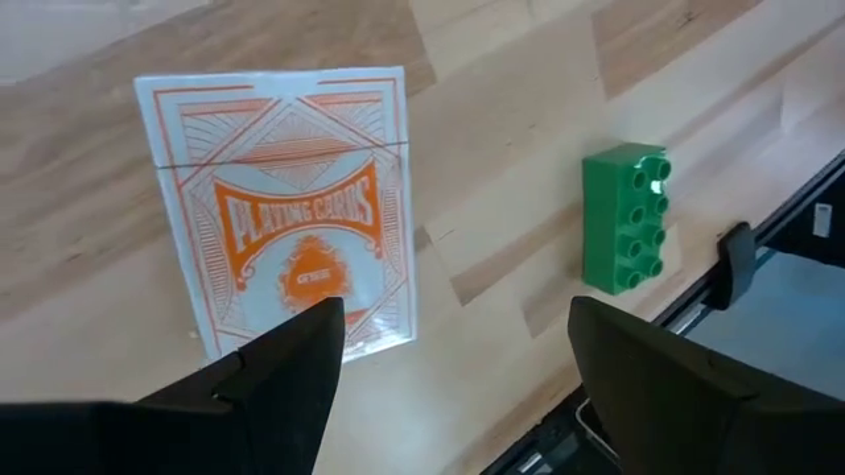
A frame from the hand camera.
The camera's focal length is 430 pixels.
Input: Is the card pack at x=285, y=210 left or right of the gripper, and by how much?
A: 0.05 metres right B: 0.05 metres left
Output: B: 0.05 metres left
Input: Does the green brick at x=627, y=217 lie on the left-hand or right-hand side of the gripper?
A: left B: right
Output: B: right
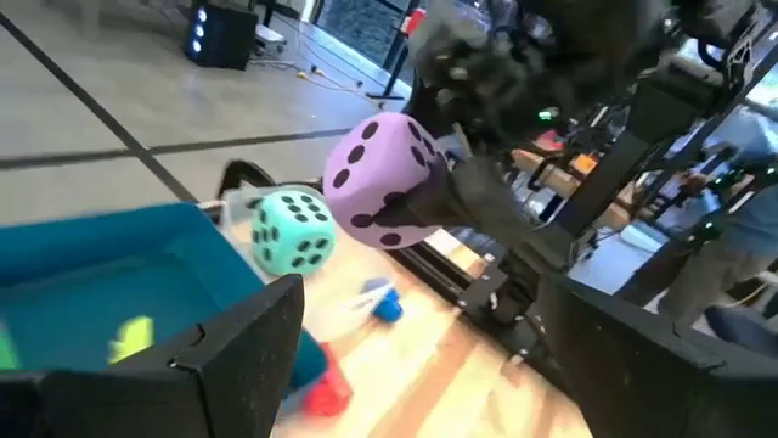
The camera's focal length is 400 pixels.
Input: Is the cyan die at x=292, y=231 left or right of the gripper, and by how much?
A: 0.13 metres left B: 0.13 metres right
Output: A: 0.13 metres left
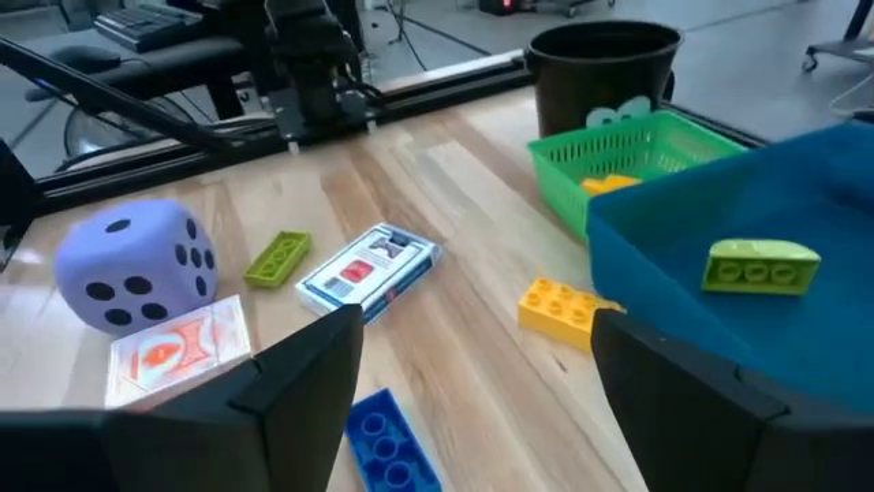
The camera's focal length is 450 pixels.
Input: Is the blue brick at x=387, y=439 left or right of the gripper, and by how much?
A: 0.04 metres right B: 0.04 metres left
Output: B: 0.04 metres left
